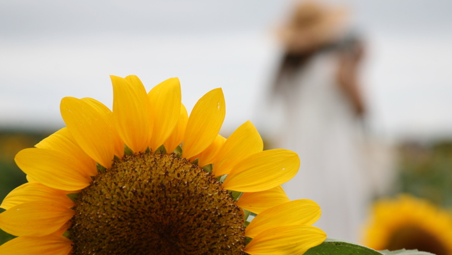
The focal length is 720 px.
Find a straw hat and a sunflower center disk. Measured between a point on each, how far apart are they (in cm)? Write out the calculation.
Straw hat: at (312, 25), depth ≈ 296.2 cm
Sunflower center disk: at (157, 240), depth ≈ 51.0 cm
Gap across the image ≈ 77.5 cm
Depth gap = 296.2 − 51.0 = 245.2 cm
Total distance = √(gap across the image² + depth gap²) = √(77.5² + 245.2²) = 257.2 cm
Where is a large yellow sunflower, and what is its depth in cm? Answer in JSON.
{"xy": [154, 241], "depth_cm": 51.1}
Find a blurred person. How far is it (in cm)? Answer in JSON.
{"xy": [325, 151], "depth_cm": 284.5}
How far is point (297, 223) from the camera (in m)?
0.48
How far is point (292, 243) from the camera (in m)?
0.47
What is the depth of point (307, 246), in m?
0.46
